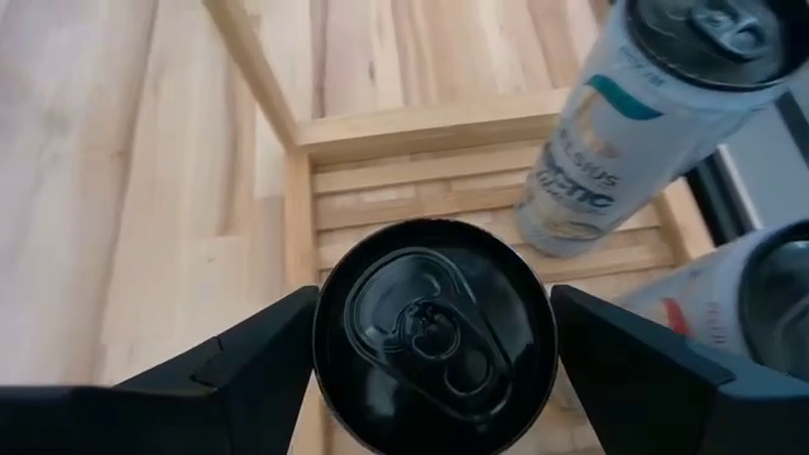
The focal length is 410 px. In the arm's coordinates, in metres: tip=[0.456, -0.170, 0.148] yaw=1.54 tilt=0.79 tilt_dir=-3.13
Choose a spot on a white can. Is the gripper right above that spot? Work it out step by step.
White can: pixel (621, 127)
Where the gripper would land: (440, 300)
Gap right in the image ≈ 0.066 m
Gap up in the image ≈ 0.064 m
Image right, in the arm's axes = (cos(yaw), sin(yaw)) = (cos(1.54), sin(1.54)) = (0.031, 1.000)
Image up, in the arm's axes = (-sin(yaw), cos(yaw)) = (-1.000, 0.031)
Move = gap right × image right + gap up × image up = 0.066 × (0.031, 1.000) + 0.064 × (-1.000, 0.031) = (-0.062, 0.068) m
New position = tip + move = (0.456, -0.170) + (-0.062, 0.068) = (0.394, -0.102) m
Length of the move = √((-0.062)² + 0.068²) = 0.092 m
Lined up (within 0.02 m)? 0.092 ≥ 0.02, so no
